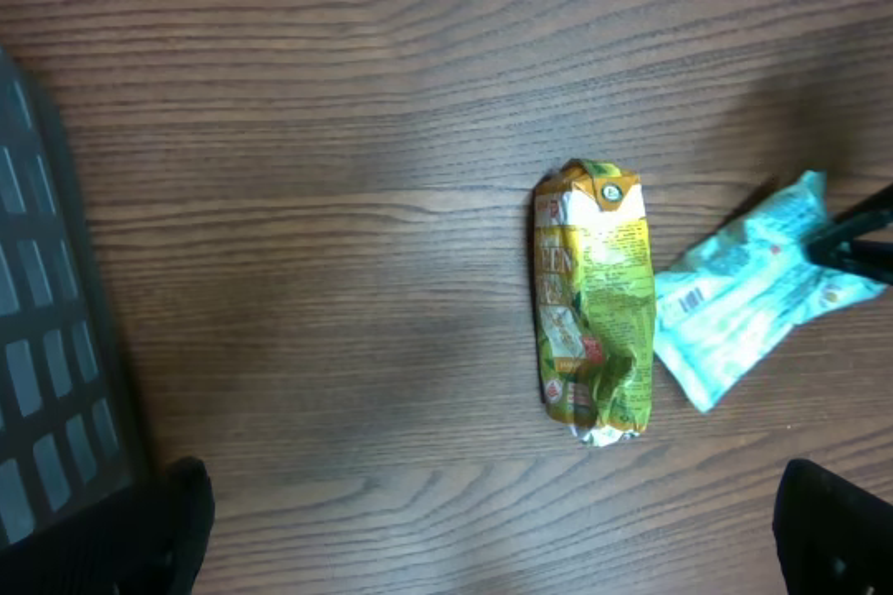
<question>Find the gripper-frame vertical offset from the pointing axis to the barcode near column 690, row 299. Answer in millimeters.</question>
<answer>59 millimeters down</answer>
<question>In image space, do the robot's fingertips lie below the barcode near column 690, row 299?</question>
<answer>yes</answer>
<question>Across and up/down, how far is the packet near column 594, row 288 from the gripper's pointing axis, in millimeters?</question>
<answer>53 millimeters right, 37 millimeters down</answer>
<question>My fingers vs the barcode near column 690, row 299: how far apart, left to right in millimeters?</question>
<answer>114 millimeters right</answer>
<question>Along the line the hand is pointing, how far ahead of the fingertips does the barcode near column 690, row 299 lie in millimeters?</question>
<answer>~196 millimeters</answer>
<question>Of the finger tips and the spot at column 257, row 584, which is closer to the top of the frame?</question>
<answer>the finger tips</answer>
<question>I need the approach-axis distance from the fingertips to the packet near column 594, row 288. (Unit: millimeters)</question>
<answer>~164 millimeters</answer>
